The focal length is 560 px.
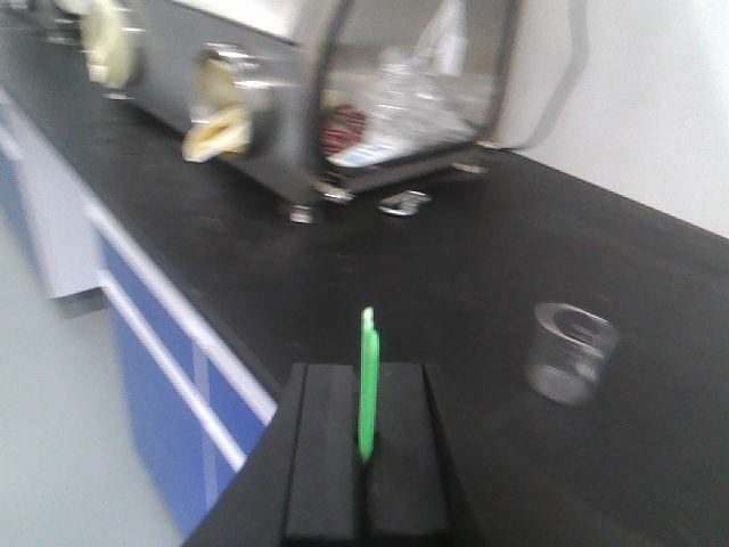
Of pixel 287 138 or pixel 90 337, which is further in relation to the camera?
pixel 90 337

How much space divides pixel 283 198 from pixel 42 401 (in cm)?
106.8

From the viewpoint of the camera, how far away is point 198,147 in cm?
76.0

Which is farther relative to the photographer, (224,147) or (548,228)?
(548,228)

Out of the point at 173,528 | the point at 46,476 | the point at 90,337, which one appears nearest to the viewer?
the point at 173,528

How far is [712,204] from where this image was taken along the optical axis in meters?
0.873

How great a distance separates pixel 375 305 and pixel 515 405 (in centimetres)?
18.2

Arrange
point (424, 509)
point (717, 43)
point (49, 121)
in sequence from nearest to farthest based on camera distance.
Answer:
1. point (424, 509)
2. point (717, 43)
3. point (49, 121)

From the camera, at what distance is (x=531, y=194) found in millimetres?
934

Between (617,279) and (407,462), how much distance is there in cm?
70.2

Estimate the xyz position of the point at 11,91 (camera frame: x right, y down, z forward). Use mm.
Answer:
(-760, -350, 1217)

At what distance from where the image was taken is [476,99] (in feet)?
3.036

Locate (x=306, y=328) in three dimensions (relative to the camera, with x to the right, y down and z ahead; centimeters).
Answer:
(-5.9, 7.6, 57.1)

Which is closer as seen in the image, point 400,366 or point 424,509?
point 424,509

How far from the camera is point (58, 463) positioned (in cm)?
130.6

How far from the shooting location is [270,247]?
2.314 ft

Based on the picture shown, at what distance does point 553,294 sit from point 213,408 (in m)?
0.447

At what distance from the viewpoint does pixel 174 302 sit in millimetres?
693

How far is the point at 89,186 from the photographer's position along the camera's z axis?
2.786 ft

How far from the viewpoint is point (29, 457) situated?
4.303ft

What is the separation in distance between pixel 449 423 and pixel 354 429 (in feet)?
0.053

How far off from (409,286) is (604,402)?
0.237 m

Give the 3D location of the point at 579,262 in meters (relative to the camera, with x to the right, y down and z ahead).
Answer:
(0.284, 0.011, 0.747)
